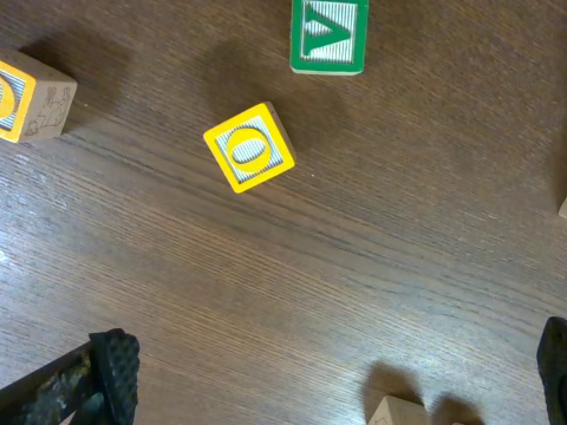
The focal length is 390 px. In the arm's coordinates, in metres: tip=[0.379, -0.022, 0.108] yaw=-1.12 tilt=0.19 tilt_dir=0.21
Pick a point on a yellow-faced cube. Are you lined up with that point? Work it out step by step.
Yellow-faced cube: pixel (248, 141)
Spot straight below the gripper: (315, 217)
Offset right in the picture ≈ -0.030 m
Offset up in the picture ≈ 0.043 m
Picture right, in the arm's axes = (cos(yaw), sin(yaw)) = (cos(-1.12), sin(-1.12)) = (0.436, -0.900)
Picture up, in the arm's axes = (-sin(yaw), cos(yaw)) = (0.900, 0.436)
Move = offset right × picture right + offset up × picture up = -0.030 × (0.436, -0.900) + 0.043 × (0.900, 0.436) = (0.026, 0.046) m
Target = tip + move = (0.379, -0.022) + (0.026, 0.046) = (0.405, 0.024) m
Distance to move = √(0.026² + 0.046²) = 0.053 m
Lined up (within 0.02 m)? 0.053 ≥ 0.02, so no
